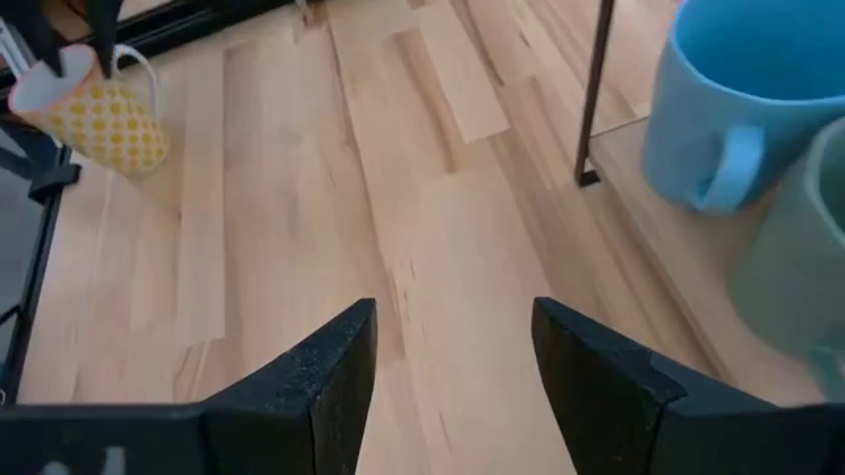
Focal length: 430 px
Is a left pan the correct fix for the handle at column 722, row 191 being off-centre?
No
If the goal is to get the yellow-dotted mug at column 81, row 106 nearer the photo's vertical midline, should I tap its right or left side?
Left
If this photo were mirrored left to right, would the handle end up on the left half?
Yes
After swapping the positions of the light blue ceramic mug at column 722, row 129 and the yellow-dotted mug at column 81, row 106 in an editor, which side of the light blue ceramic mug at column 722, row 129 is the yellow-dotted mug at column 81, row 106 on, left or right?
Right
